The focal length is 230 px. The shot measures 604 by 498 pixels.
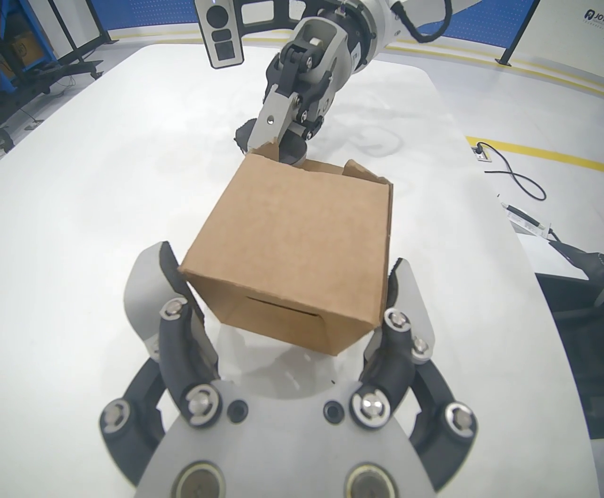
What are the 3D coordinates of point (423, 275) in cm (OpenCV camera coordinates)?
(11.1, 1.9, 18.4)

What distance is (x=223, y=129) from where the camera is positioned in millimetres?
283

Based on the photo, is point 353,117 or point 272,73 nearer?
point 272,73

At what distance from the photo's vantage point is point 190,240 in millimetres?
192

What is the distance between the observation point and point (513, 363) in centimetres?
14.7

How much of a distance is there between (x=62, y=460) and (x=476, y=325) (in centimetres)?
28.1

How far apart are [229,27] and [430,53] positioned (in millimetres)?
3063

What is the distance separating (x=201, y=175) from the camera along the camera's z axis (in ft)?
0.776

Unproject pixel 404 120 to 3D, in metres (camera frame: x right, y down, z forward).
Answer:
(0.165, -0.190, 0.314)

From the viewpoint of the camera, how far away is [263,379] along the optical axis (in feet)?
0.457

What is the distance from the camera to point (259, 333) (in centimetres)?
14.9

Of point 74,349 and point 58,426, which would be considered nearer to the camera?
point 58,426

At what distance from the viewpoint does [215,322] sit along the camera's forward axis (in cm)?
15.7

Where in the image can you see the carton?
(302, 246)

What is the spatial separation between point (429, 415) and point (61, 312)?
0.229 meters

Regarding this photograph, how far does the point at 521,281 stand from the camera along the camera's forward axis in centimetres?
18.3

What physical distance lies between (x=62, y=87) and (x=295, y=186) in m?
2.962

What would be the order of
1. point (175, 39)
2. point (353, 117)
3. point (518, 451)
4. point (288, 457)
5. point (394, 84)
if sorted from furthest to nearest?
point (175, 39), point (394, 84), point (353, 117), point (518, 451), point (288, 457)
